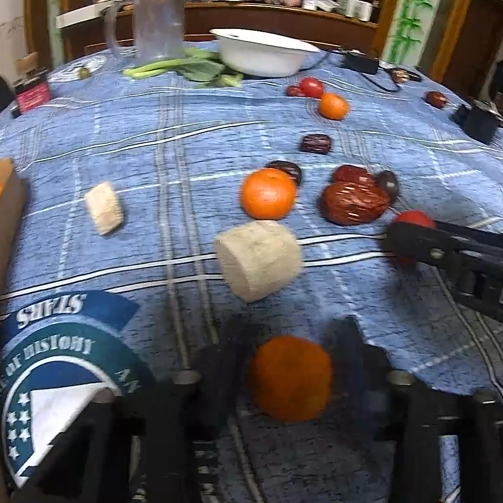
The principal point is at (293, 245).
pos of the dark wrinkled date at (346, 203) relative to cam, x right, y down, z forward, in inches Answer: (1.2, -1.0, 6.6)
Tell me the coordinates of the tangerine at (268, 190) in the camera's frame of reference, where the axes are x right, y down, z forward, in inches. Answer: (-0.6, -1.3, 6.3)
